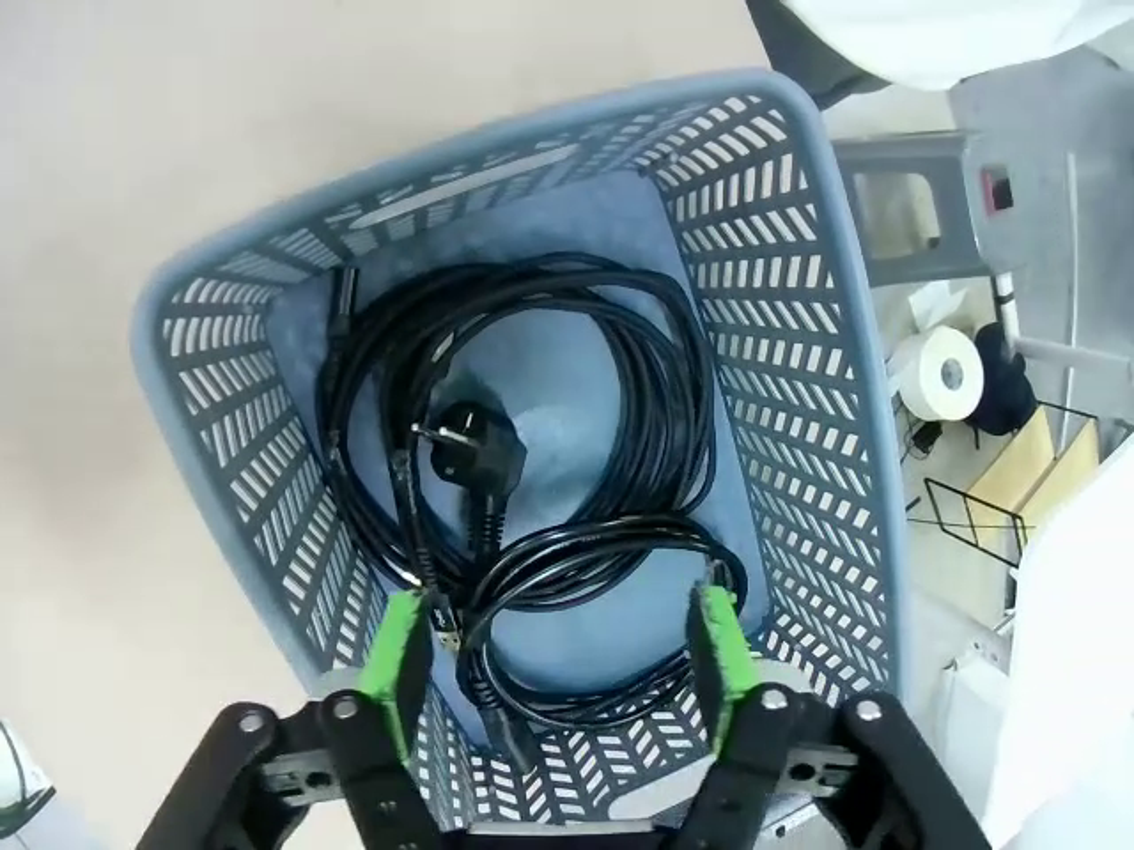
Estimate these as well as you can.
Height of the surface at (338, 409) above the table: 18 mm
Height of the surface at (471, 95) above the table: 0 mm
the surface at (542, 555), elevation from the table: 34 mm
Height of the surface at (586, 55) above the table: 0 mm
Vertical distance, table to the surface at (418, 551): 22 mm
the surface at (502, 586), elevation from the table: 35 mm
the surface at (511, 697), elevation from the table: 21 mm
